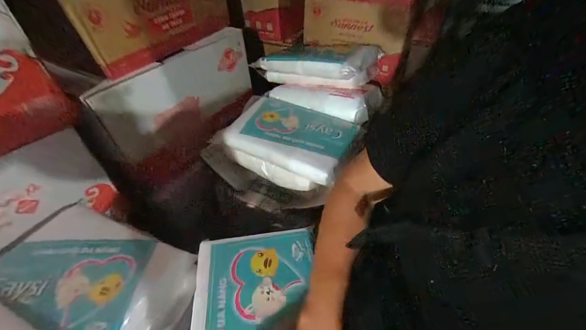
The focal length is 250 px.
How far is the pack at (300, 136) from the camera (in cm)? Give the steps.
Edge pixels: (241, 114), (343, 157)
Physical span: about 28.0 cm
Span in pixels = sqrt((343 - 241)^2 + (157 - 114)^2) = 111 px
Distance = focal length * physical span / span in pixels = 250 * 28.0 / 111 = 63.1 cm
